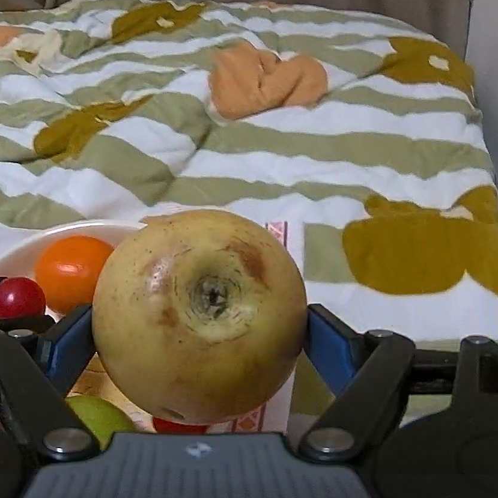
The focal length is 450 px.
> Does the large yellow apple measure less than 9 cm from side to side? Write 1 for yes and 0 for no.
1
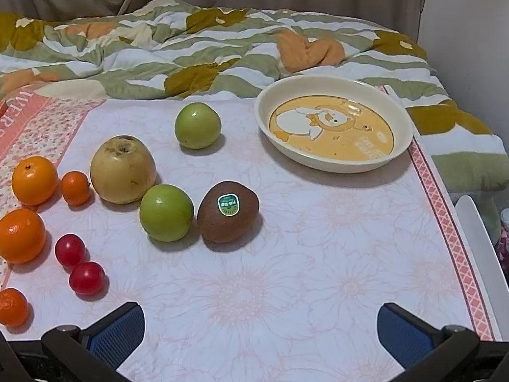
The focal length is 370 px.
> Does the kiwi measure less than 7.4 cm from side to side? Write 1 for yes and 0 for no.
1
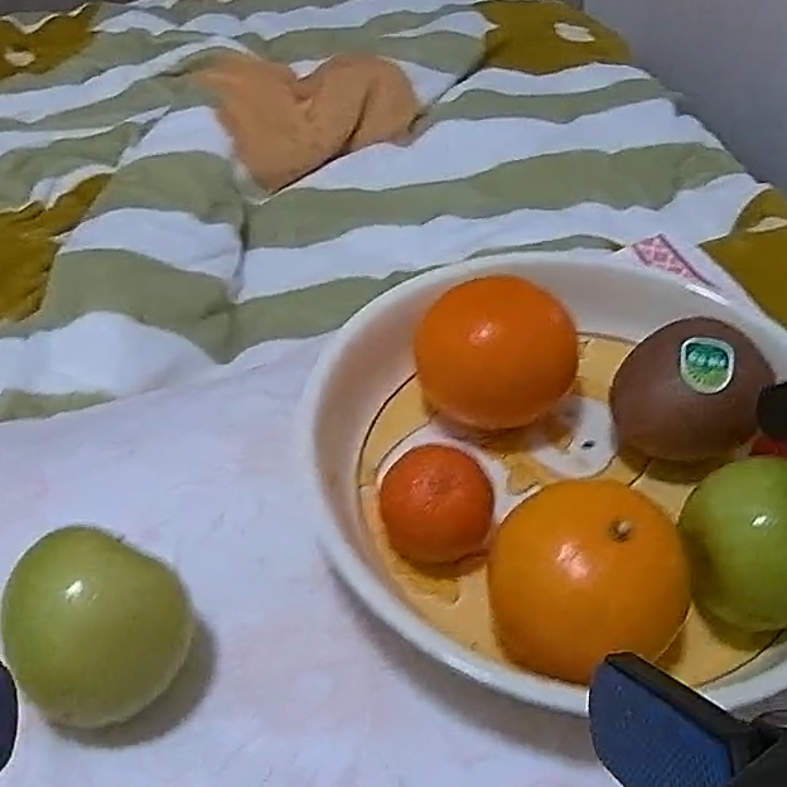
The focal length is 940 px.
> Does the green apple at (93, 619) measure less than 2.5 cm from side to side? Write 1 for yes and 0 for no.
0
